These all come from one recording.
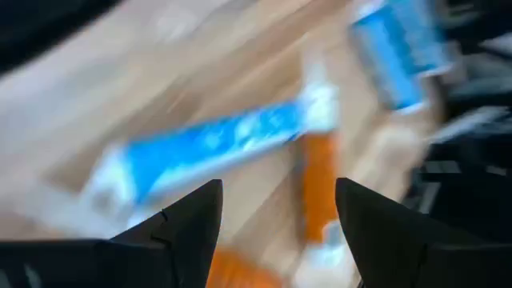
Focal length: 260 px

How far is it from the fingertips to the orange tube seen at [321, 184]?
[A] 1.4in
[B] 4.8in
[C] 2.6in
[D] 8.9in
[D] 8.9in
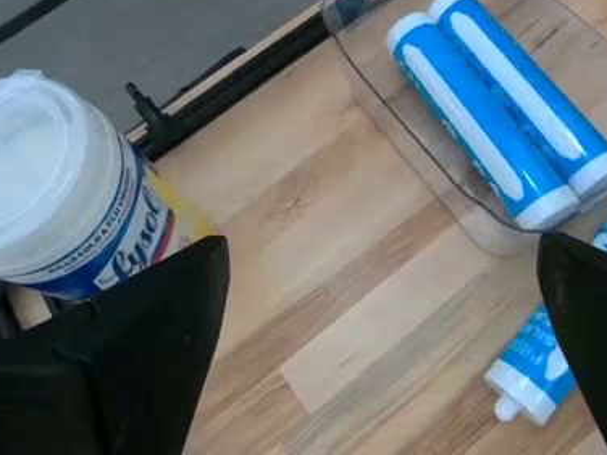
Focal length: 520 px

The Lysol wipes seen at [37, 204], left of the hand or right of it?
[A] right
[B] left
[B] left
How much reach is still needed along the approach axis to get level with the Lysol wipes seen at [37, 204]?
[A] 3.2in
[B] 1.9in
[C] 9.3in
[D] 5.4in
[D] 5.4in
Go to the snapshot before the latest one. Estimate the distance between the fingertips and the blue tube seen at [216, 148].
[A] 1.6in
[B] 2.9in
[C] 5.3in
[C] 5.3in
